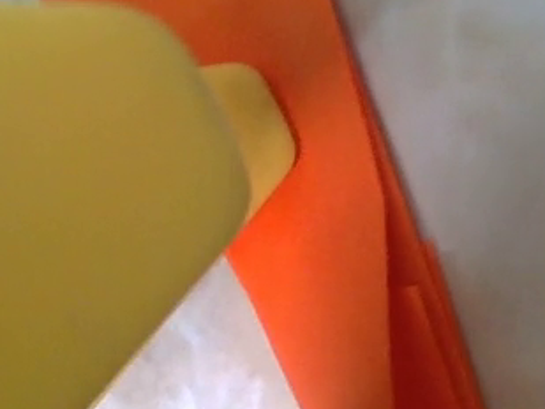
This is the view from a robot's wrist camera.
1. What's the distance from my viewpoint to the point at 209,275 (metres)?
about 0.129 m
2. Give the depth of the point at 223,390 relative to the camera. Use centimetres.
about 13.5 cm
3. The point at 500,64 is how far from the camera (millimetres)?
about 71 mm
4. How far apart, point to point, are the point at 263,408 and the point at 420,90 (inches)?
about 2.7 in
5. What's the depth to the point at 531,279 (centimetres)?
about 7.3 cm
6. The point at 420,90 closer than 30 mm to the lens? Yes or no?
no
